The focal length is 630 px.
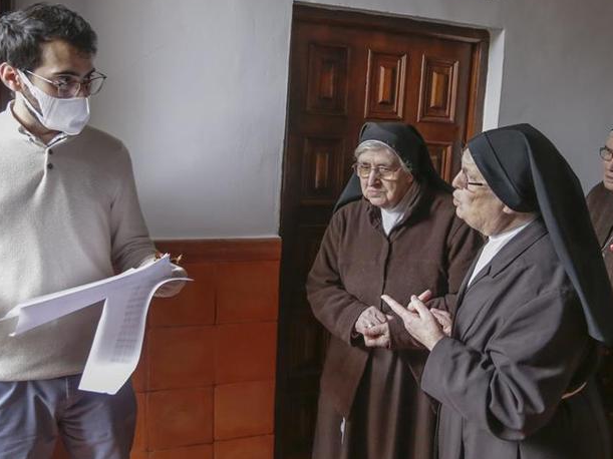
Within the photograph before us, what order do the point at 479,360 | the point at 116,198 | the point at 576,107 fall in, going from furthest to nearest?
the point at 576,107, the point at 116,198, the point at 479,360

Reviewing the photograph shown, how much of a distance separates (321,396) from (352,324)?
39 cm

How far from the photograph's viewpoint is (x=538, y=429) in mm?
1467

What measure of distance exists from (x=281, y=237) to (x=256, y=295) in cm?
31

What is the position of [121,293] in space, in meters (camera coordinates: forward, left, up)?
(1.66, 0.48, -0.17)

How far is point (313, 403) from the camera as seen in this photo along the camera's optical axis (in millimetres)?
2833

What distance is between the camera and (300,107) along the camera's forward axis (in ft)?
8.57

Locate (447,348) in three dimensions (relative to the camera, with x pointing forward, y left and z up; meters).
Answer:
(1.55, -0.35, -0.29)

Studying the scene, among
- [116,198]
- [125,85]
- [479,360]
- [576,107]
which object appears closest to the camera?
[479,360]

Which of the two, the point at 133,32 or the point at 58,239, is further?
the point at 133,32

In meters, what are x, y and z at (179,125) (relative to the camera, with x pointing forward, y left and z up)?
(2.26, 0.45, 0.37)

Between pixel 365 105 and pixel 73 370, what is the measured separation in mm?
1620

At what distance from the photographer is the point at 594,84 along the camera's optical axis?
321 cm

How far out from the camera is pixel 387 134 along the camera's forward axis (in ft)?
7.18

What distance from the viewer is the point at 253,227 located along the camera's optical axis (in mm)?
2452

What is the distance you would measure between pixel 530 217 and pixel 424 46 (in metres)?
1.48

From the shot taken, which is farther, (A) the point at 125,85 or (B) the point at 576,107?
(B) the point at 576,107

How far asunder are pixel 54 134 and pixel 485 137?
1.14 m

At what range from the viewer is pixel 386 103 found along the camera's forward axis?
2776 mm

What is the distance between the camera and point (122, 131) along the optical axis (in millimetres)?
2183

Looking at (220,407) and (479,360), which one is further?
(220,407)

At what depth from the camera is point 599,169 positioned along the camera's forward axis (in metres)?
3.30

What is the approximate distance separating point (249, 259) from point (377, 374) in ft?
2.09
